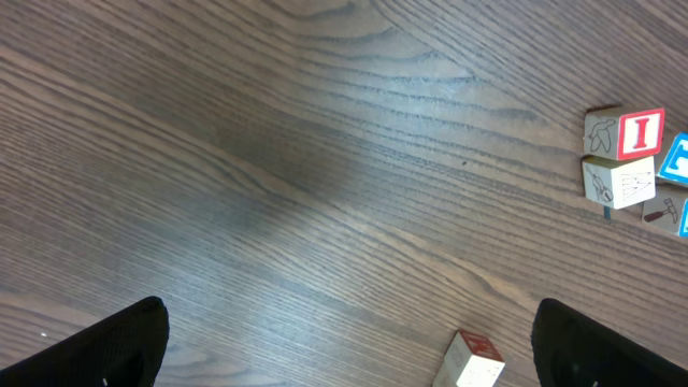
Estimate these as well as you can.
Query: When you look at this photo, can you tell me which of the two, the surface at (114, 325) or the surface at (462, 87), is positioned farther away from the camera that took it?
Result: The surface at (462, 87) lies farther out.
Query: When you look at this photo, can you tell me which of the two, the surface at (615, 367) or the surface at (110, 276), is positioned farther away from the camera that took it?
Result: The surface at (110, 276) lies farther out.
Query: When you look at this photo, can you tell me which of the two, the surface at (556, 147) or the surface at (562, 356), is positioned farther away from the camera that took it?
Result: The surface at (556, 147) lies farther out.
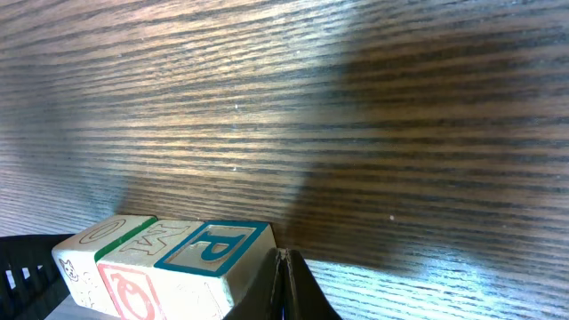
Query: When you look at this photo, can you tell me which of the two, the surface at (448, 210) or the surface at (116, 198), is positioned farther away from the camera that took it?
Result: The surface at (116, 198) lies farther out.
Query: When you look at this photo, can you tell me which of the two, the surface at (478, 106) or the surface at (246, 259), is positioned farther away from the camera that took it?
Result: The surface at (246, 259) lies farther out.
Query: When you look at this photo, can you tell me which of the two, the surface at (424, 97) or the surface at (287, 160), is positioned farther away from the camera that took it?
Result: The surface at (287, 160) lies farther out.
